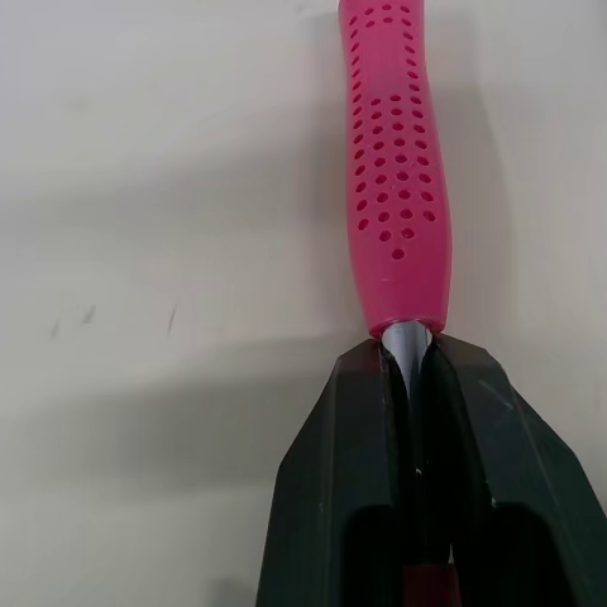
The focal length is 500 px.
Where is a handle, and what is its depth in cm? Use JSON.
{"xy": [400, 234], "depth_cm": 9.5}
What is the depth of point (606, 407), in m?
0.095
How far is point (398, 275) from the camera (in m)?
0.092
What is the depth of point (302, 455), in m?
0.065
